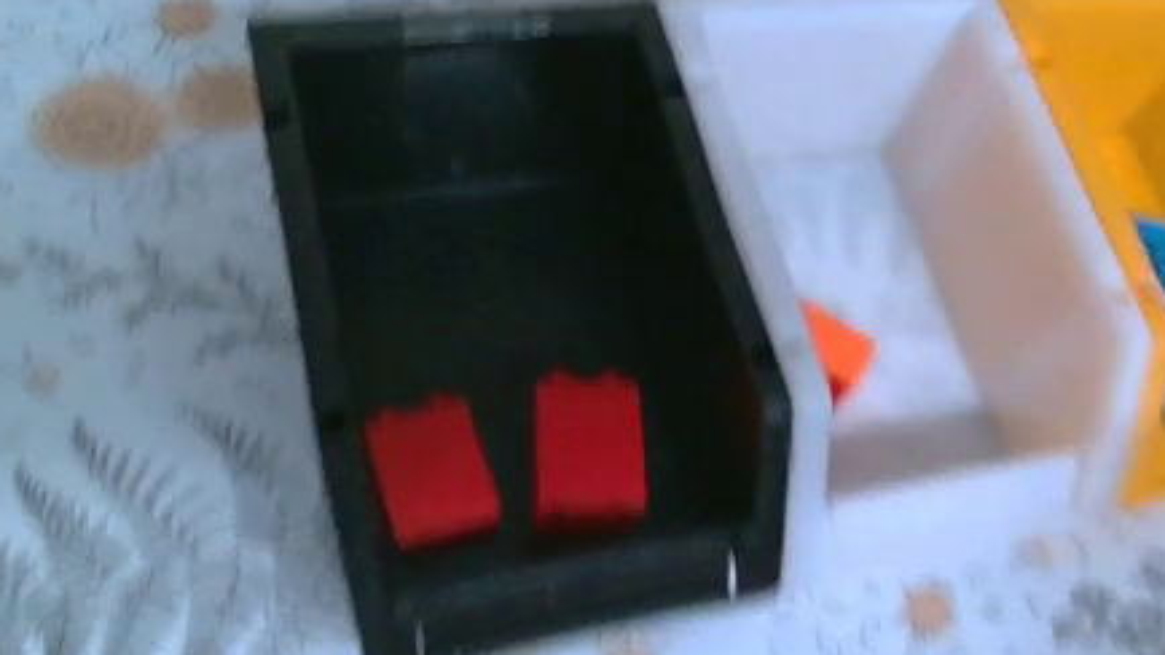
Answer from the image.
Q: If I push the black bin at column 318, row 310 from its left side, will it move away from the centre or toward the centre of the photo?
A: toward the centre
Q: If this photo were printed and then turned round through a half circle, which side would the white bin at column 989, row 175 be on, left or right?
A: left
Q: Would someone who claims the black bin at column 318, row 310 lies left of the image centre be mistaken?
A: no
